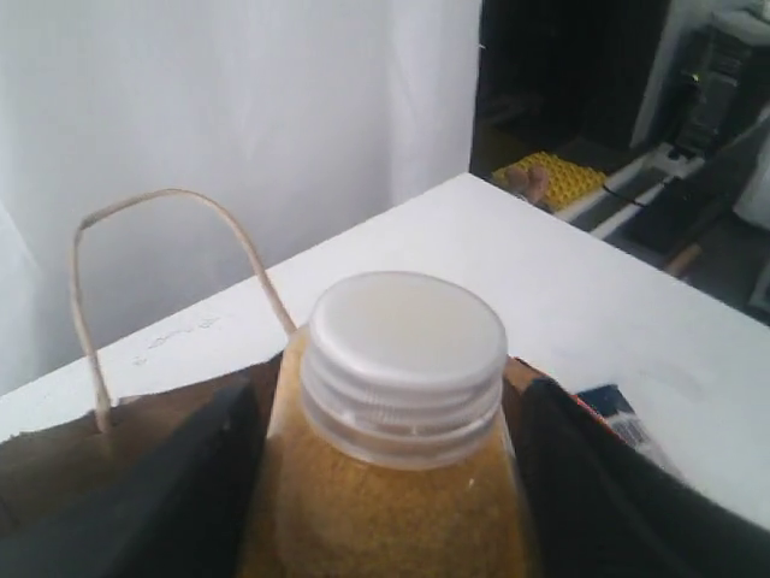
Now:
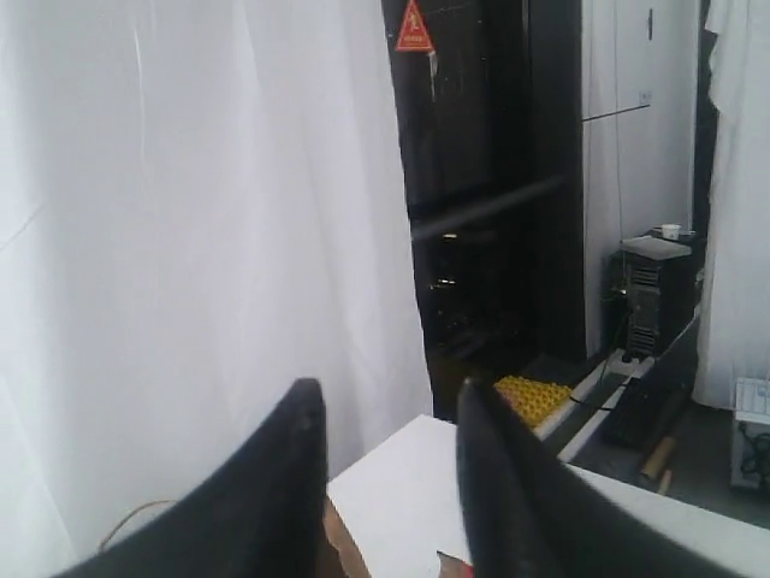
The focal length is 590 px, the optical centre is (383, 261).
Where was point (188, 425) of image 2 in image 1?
[176, 135]
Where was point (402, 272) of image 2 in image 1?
out of view
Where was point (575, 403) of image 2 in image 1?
[606, 193]
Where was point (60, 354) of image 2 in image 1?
out of view
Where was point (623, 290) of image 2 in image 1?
[695, 76]
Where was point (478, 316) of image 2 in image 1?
[521, 81]
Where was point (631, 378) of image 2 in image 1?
[673, 177]
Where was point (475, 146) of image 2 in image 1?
out of view
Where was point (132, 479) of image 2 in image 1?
[102, 191]
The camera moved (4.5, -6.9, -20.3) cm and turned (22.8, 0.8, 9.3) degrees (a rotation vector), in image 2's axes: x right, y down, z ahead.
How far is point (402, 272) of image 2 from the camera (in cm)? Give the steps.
In image 1: out of view, so can't triangulate
Depth ≈ 101.4 cm
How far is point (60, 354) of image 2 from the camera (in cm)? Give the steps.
In image 1: out of view, so can't triangulate
Depth ≈ 67.1 cm
